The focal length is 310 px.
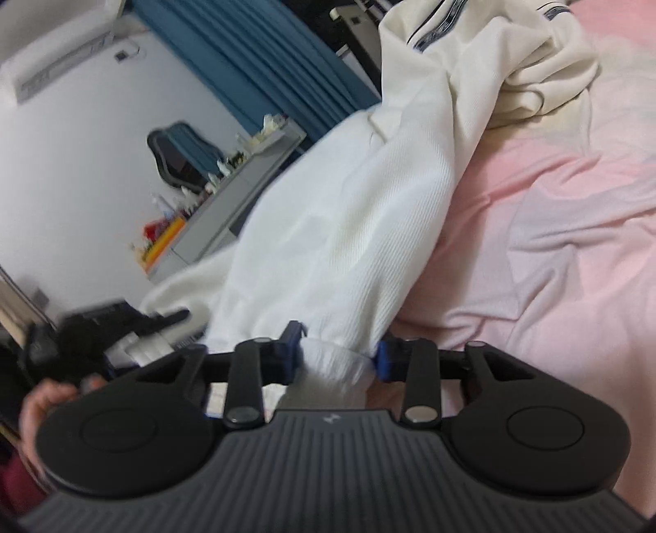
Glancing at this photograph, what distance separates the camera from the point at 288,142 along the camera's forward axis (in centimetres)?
173.4

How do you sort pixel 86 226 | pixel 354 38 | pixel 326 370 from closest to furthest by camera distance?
pixel 326 370, pixel 354 38, pixel 86 226

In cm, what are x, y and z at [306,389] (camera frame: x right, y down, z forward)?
(-1.1, 5.0, 10.9)

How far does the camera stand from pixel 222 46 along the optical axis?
1548 millimetres

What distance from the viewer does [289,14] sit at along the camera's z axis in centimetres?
137.2

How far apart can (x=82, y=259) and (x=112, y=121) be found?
3.011ft

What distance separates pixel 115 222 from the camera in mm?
1431

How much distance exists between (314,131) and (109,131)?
1360 mm

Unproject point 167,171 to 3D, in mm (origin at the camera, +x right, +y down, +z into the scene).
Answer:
(-1031, -541, 1639)

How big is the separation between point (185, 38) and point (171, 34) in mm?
163

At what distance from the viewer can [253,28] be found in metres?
1.43

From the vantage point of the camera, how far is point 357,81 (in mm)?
1545

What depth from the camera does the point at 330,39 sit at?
1.52m

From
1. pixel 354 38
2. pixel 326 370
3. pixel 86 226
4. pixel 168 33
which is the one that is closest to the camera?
pixel 326 370

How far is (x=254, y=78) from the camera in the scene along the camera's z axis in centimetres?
165.7

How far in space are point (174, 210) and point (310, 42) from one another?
1240 mm

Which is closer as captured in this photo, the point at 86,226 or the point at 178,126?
the point at 86,226

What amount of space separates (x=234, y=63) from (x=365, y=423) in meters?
2.17

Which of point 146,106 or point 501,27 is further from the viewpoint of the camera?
point 146,106

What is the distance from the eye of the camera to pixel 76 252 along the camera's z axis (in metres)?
1.24

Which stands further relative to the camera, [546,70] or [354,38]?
[354,38]

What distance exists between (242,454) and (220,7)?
2289mm

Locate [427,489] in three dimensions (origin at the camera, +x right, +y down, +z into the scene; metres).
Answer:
(0.016, 0.039, 0.039)
